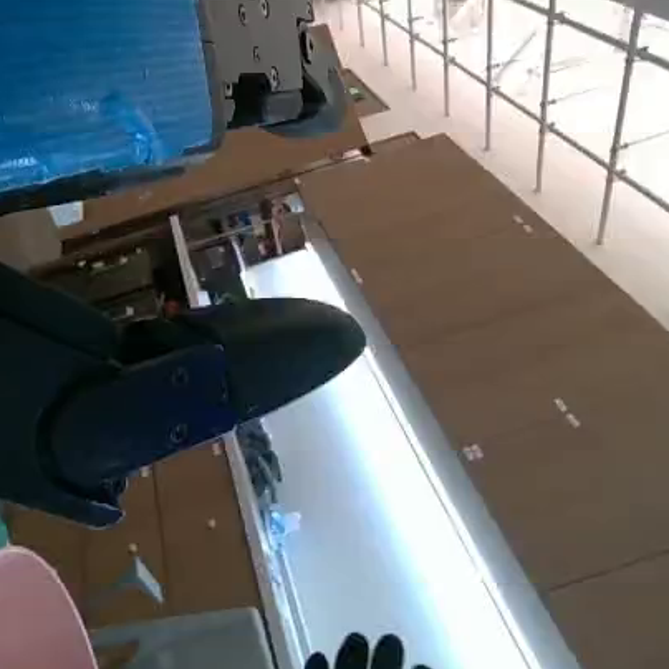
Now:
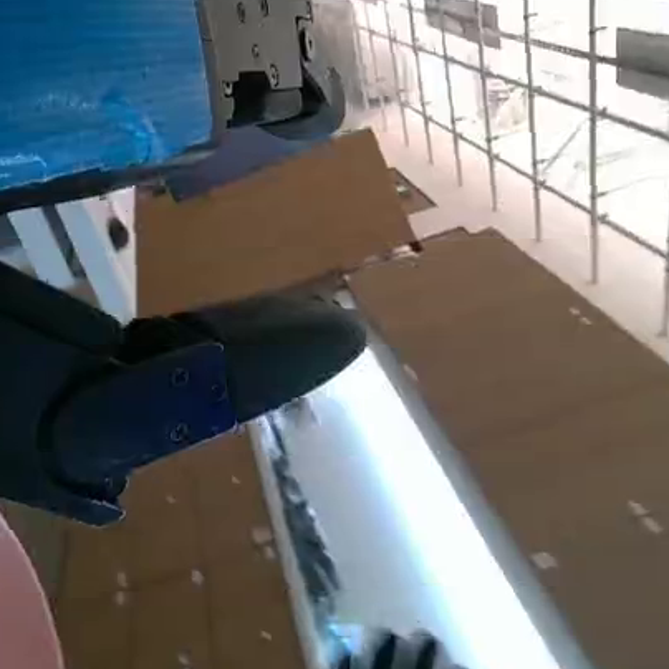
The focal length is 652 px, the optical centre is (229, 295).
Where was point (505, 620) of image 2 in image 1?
[435, 506]
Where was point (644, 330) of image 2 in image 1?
[582, 238]
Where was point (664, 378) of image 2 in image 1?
[596, 284]
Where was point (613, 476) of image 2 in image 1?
[542, 375]
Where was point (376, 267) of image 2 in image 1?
[326, 170]
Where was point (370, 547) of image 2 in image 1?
[312, 443]
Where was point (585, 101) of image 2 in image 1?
[544, 4]
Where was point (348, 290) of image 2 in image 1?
[298, 194]
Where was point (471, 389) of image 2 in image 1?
[414, 294]
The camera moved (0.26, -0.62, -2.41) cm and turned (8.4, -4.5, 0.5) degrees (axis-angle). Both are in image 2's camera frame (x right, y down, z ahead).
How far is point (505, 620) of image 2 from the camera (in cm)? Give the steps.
Same point in image 1: (435, 506)
Lens distortion: small
Without the rotation = (435, 506) rotated by (-8.4, 4.5, -0.5) degrees = (510, 624)
Disparity in x = 510 - 505 = 5 px, too small to triangulate
Depth by eye ≈ 216.3 cm
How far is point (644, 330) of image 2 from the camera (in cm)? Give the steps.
Same point in image 1: (582, 238)
Lens distortion: small
Without the rotation = (582, 238) rotated by (-8.4, 4.5, -0.5) degrees = (650, 330)
Disparity in x = 650 - 644 = 6 px, too small to triangulate
Depth by eye ≈ 288.2 cm
